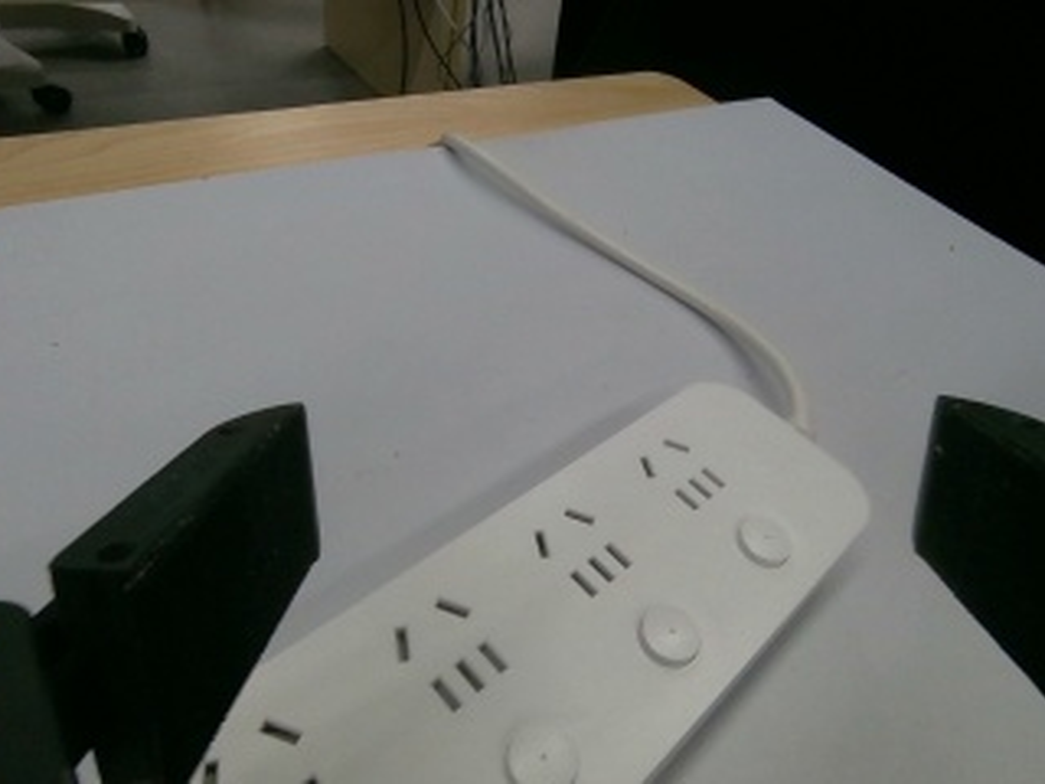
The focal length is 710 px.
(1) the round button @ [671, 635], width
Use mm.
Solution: 13
